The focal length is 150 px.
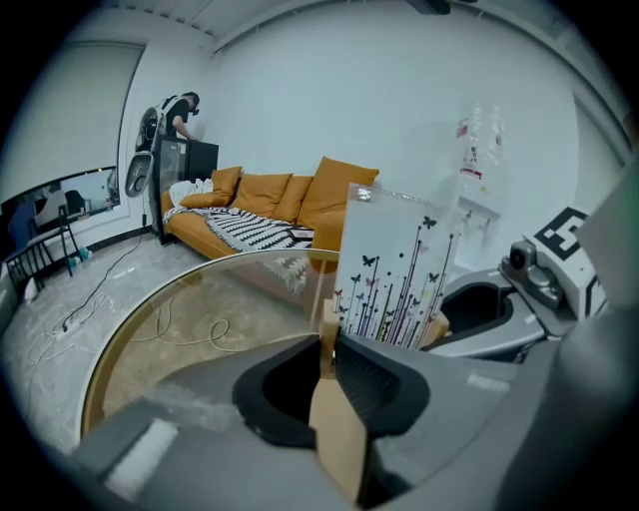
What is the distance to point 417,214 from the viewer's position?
3.60 inches

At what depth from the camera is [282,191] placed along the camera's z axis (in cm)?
92.4

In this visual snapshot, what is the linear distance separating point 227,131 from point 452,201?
2.054 meters

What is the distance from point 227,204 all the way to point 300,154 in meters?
0.736

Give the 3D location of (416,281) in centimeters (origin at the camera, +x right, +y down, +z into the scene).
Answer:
(6.8, 1.8, 9.8)

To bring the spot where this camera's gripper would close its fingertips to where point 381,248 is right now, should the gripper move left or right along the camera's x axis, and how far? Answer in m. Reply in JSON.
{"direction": "right", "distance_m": 0.031}

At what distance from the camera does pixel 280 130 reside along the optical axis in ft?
3.116

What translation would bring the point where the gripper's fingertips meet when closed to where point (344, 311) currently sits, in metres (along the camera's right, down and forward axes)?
(0.007, -0.016, -0.011)

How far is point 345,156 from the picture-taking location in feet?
2.811

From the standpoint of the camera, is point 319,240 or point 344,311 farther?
point 319,240

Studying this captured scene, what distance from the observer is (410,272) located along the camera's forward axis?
97 mm

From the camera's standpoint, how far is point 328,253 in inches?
15.39

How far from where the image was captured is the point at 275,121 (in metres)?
0.935

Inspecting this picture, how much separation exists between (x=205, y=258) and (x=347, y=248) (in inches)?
50.18

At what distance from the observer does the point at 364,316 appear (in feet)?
0.326

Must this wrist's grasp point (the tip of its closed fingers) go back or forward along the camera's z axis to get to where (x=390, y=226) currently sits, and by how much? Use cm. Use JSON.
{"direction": "back", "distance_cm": 1.8}

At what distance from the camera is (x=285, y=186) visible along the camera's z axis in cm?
92.3

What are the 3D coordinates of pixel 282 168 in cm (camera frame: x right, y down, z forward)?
(-31.5, -69.2, 105.3)

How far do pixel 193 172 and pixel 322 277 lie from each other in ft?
5.709

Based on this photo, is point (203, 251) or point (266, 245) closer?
point (266, 245)

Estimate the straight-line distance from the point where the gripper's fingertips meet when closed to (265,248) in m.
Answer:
0.508

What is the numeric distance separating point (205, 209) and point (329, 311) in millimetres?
1261

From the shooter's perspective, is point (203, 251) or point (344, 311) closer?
point (344, 311)

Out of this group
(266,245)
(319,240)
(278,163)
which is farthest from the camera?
(278,163)

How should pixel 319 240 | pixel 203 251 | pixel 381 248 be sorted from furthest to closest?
pixel 203 251
pixel 319 240
pixel 381 248

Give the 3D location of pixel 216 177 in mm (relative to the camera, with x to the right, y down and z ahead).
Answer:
(-1017, -765, 1167)

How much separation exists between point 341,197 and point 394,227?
76.3 centimetres
